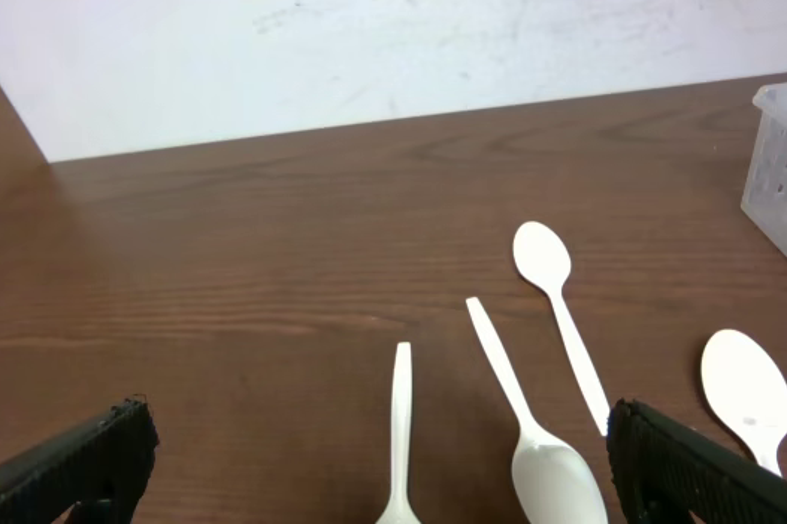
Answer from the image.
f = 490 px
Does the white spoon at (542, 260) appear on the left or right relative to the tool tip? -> Right.
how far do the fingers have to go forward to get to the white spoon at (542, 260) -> 241 millimeters.
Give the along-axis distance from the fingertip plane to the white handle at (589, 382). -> 142 millimeters.
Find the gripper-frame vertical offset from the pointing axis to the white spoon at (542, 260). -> Down 84 millimeters.
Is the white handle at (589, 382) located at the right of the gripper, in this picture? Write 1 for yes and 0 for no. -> 1
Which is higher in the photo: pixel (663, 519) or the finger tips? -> The finger tips.
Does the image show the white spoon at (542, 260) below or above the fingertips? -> Above.
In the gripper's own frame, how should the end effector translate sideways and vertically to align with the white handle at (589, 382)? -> Right 120 millimeters and down 111 millimeters.
